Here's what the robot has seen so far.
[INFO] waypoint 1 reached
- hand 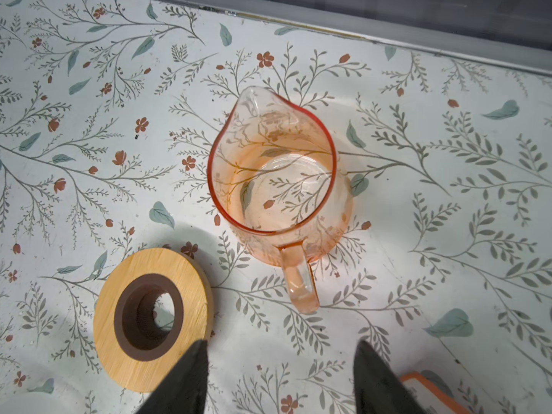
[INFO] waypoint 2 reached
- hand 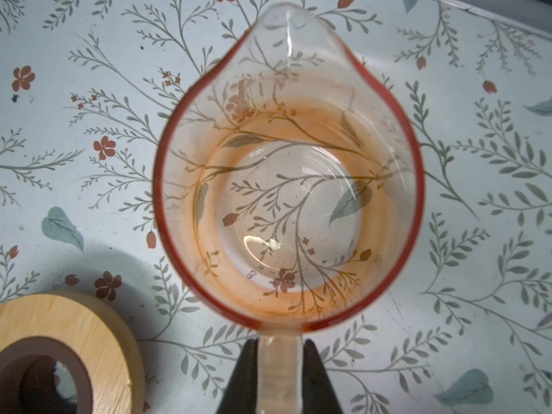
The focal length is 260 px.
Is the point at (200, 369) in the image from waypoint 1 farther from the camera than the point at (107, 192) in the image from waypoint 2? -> Nope
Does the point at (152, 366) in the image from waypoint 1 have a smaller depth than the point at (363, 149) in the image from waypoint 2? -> Nope
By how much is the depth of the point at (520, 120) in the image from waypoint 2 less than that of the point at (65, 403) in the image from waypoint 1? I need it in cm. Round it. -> 8 cm
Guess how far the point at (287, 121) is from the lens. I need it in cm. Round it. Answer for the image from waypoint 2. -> 16 cm
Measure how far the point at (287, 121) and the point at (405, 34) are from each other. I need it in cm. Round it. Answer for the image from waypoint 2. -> 9 cm
